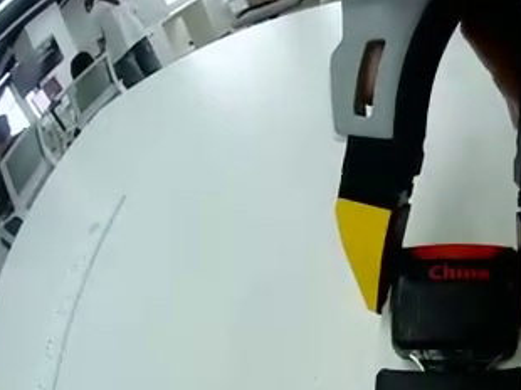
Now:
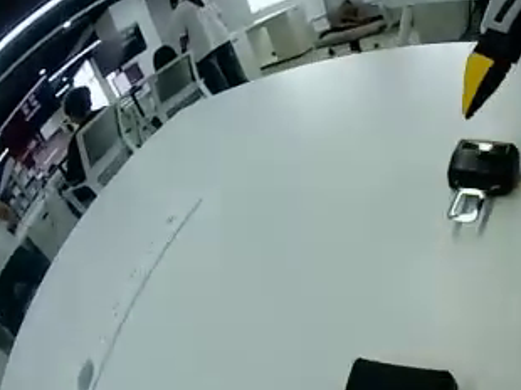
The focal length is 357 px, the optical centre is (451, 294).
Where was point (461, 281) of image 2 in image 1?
hidden
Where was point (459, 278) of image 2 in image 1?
hidden
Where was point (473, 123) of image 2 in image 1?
hidden
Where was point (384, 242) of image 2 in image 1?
hidden
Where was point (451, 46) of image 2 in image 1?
out of view
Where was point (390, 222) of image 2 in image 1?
hidden
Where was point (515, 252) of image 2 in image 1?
out of view
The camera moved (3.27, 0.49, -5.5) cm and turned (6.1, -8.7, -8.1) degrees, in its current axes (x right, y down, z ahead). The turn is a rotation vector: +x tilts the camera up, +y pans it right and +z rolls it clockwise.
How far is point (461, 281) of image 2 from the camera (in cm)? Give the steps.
In image 1: hidden, so can't triangulate
Depth by eye ≈ 22.2 cm
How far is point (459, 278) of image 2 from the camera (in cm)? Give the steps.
In image 1: hidden, so can't triangulate
Depth by eye ≈ 22.4 cm
